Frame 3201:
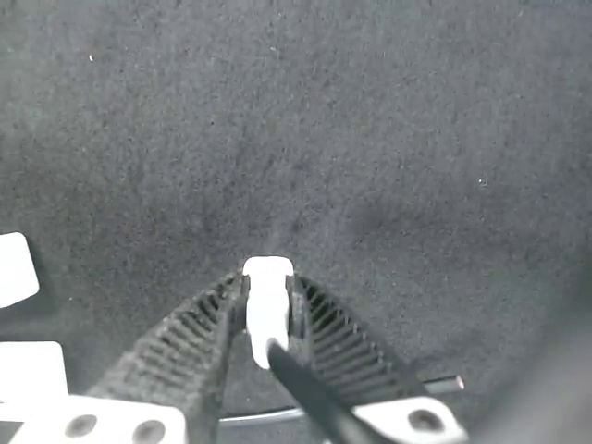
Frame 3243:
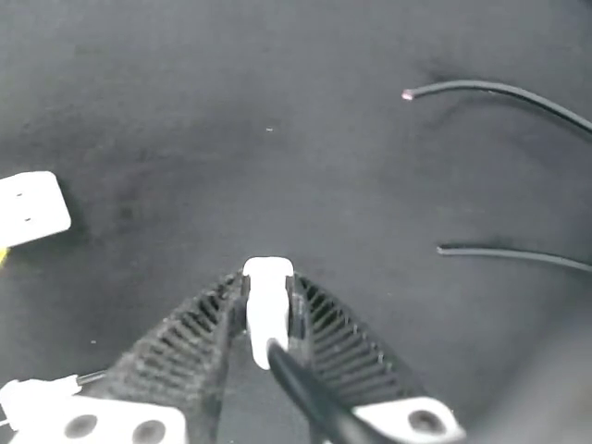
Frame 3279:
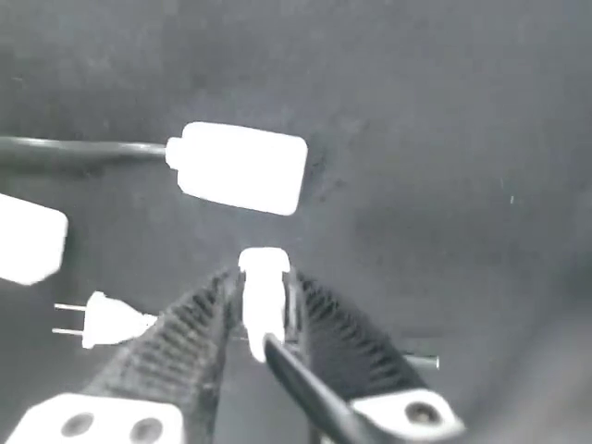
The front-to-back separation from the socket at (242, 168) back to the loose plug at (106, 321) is 1.2 inches.
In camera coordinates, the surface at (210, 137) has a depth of 6.8 inches.
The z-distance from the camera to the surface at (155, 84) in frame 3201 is 6.9 inches.
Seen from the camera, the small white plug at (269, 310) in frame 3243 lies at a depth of 4.6 inches.
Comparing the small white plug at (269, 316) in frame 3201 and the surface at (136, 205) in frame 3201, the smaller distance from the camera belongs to the small white plug at (269, 316) in frame 3201.
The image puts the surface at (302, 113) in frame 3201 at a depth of 6.9 inches.
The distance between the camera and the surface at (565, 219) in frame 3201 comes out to 6.9 inches.
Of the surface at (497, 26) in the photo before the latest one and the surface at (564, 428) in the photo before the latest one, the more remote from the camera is the surface at (564, 428) in the photo before the latest one.
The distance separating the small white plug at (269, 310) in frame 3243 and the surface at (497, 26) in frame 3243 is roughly 6.7 inches.
